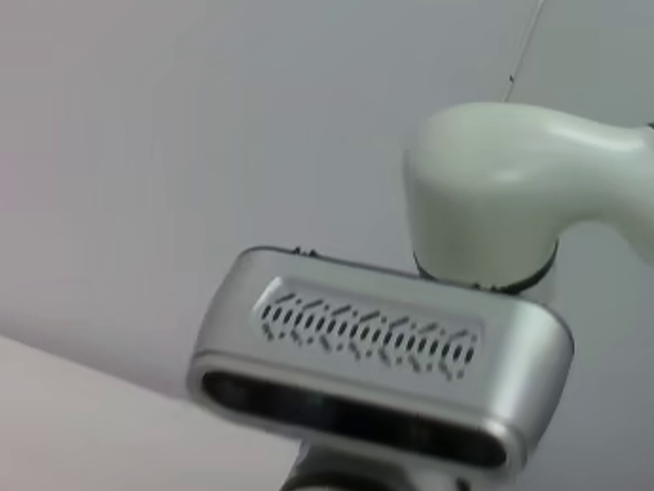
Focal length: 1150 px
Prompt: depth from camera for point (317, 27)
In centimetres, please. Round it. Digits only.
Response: 84

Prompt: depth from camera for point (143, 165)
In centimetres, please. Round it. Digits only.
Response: 87

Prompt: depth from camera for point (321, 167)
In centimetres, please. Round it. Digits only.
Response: 86

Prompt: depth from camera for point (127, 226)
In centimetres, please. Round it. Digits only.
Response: 88

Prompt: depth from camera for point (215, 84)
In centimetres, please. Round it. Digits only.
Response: 85

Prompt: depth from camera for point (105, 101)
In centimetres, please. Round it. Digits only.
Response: 86

